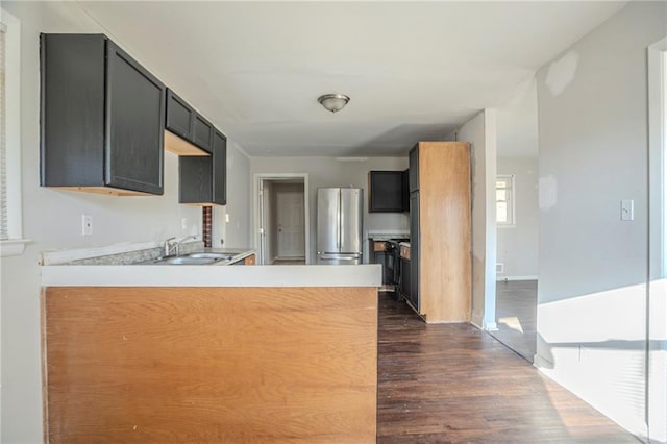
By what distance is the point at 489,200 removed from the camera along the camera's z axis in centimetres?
354

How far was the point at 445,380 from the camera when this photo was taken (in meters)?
2.43

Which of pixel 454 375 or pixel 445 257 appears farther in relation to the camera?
pixel 445 257

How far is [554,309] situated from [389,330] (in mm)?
1638

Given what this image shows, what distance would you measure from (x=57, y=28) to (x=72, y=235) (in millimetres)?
1062

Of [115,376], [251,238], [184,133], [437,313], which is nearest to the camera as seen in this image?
[115,376]

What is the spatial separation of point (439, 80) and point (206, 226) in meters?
3.13

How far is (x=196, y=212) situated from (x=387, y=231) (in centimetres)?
363

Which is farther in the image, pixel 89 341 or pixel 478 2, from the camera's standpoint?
pixel 478 2

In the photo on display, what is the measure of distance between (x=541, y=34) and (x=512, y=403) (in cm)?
239

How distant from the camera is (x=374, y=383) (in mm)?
1408

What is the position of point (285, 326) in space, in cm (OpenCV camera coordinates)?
(-21, 46, 141)

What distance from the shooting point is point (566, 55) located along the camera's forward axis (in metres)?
2.28

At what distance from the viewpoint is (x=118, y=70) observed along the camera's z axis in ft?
5.19

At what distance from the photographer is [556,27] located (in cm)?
200

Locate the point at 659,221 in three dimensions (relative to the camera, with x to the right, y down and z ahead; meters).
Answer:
(1.65, 0.00, 1.64)

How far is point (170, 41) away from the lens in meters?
2.12

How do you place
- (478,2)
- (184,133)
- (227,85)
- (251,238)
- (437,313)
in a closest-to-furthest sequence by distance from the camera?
(478,2) → (184,133) → (227,85) → (437,313) → (251,238)

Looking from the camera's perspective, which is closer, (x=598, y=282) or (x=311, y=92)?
(x=598, y=282)

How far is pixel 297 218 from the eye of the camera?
8.86 m

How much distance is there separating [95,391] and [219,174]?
2078 mm

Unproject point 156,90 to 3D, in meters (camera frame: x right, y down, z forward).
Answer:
(-1.05, -0.78, 1.92)

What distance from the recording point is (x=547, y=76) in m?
2.48
